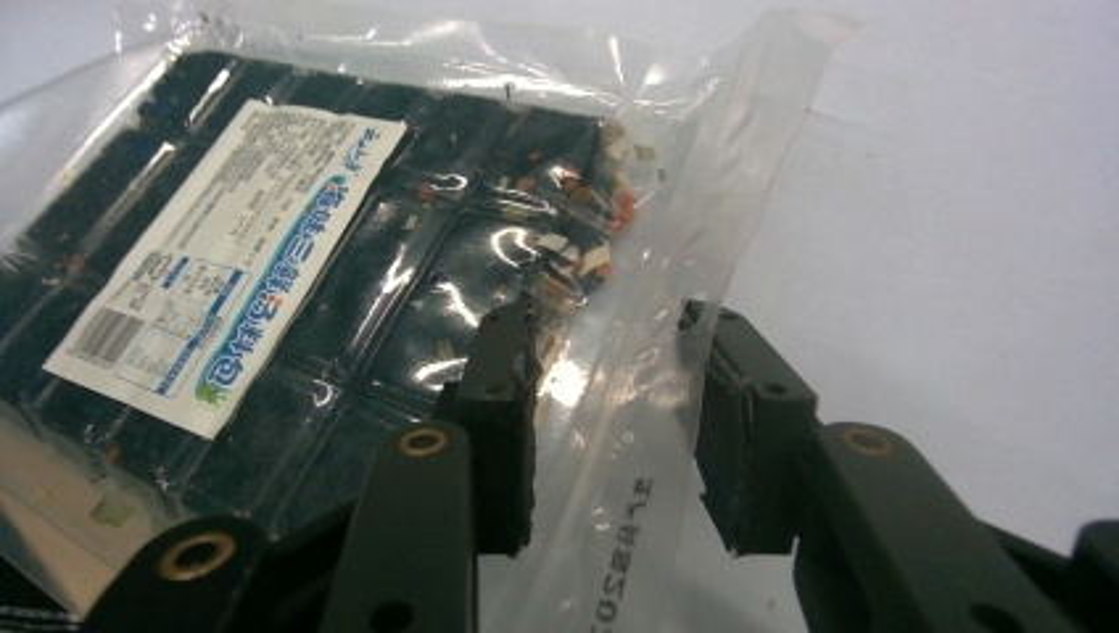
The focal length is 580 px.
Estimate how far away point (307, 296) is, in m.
0.139
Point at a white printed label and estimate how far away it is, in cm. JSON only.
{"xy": [223, 270], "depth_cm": 14.7}
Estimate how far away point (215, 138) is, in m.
0.172
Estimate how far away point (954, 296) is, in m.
0.132
